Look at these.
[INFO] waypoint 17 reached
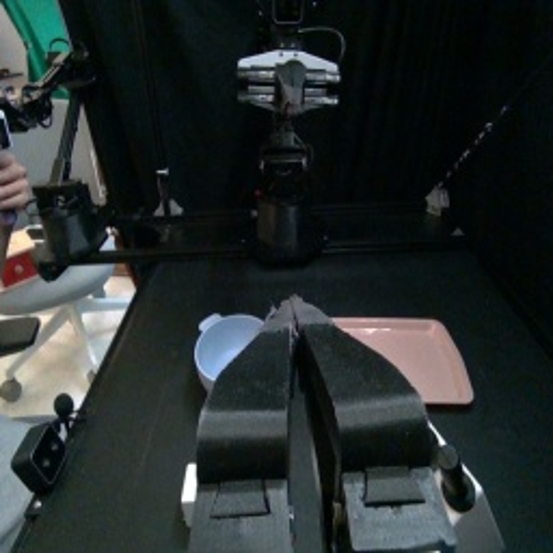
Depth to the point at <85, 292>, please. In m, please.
1.239
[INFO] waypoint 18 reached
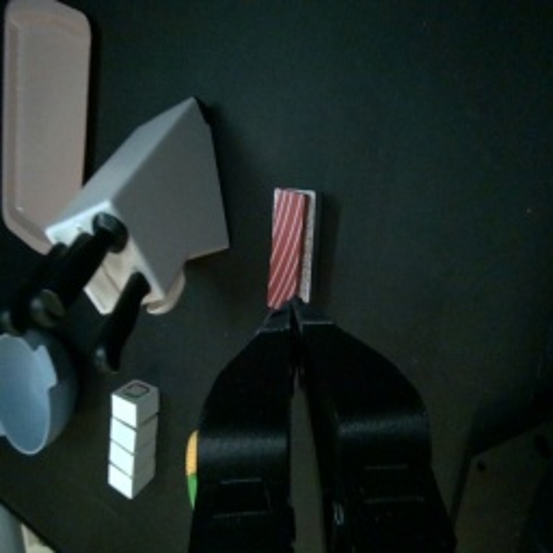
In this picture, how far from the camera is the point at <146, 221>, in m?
0.229
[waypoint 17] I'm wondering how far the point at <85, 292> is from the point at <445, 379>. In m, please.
1.210
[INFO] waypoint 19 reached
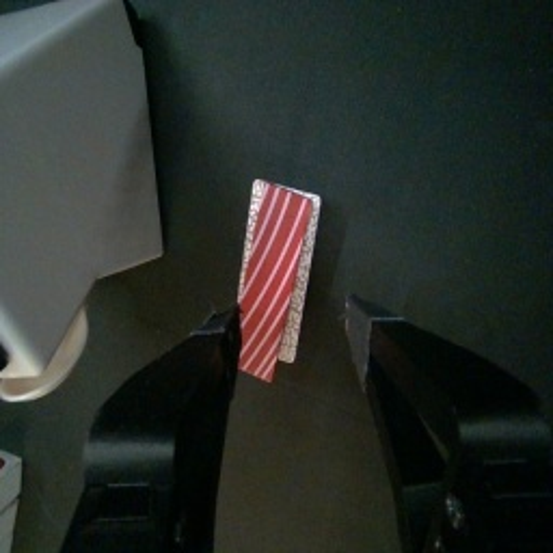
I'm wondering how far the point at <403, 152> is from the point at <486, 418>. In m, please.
0.145
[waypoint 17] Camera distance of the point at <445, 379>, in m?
0.511
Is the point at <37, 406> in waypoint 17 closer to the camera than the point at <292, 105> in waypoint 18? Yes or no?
no
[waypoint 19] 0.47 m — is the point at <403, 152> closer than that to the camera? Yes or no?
yes
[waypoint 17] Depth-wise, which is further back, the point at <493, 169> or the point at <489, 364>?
point at <493, 169>
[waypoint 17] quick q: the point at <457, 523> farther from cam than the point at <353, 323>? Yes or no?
no
